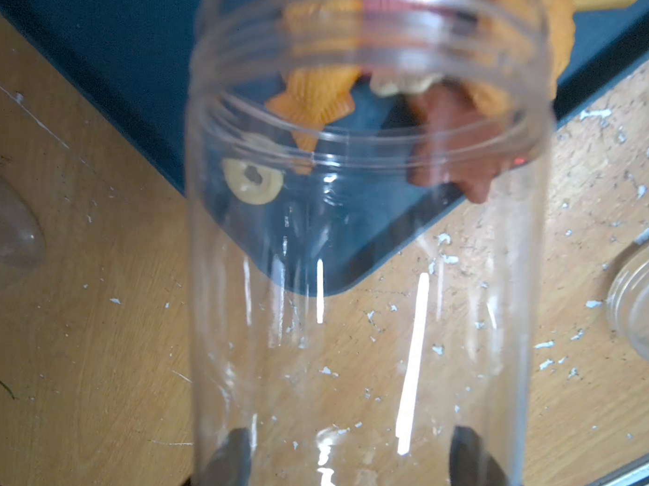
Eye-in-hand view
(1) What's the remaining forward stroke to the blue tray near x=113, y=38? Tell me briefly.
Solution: Approx. 4.0 in.
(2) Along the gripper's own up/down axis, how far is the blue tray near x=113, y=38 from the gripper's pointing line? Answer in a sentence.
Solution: Nudge it 4.4 in up.
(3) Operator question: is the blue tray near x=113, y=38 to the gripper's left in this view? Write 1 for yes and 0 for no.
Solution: 1
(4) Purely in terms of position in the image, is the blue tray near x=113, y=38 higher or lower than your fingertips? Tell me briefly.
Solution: In the image, the blue tray near x=113, y=38 appears higher than the fingertips.
